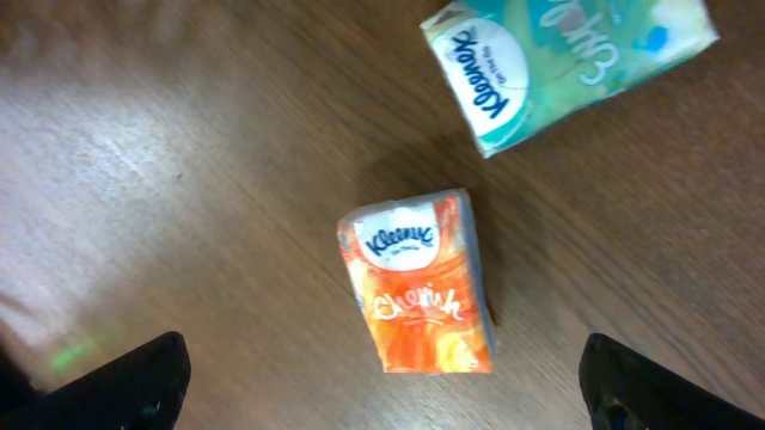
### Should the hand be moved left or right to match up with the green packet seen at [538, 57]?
Right.

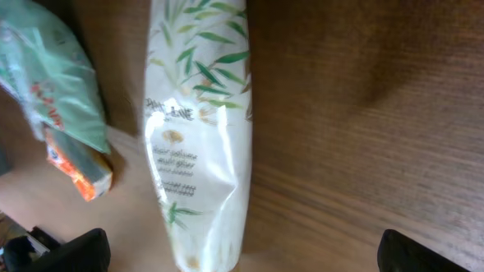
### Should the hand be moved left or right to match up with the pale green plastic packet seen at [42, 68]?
Left.

